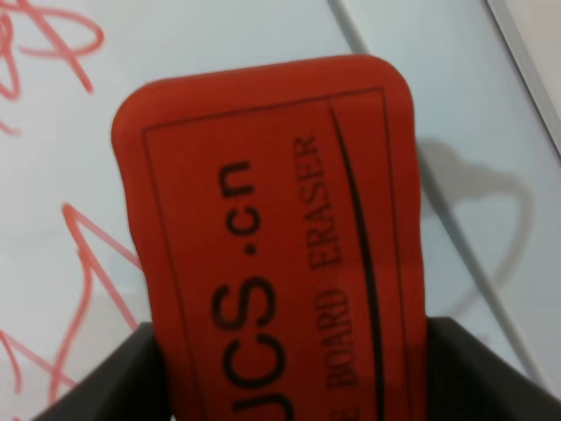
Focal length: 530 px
> Of the spot at pixel [483, 117] and the spot at pixel [476, 340], is the latter farther from the camera? (Y/N)
N
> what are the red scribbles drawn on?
the red scribbles are on a white, board-like surface.
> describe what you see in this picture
a close-up of a red board eraser with black printing, held by a dark gripper over a white surface with red marker scribbles on it.
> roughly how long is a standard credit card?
about 8.5 cm
> Camera-to-eraser near [273, 237] range? Give it in inches. Leave out the unit.
4.4
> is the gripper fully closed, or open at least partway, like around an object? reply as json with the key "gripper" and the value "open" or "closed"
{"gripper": "open"}
> The spot at pixel [208, 106]: less than 8.4 inches from camera? (Y/N)
Y
